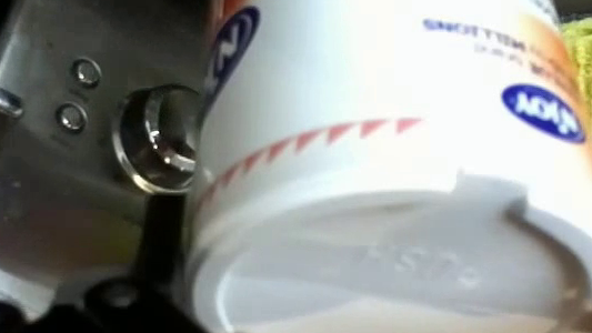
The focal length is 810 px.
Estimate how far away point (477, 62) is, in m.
0.130
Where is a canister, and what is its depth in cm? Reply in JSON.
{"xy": [379, 26], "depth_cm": 13.5}
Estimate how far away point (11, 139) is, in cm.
24.3
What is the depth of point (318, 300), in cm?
13.9
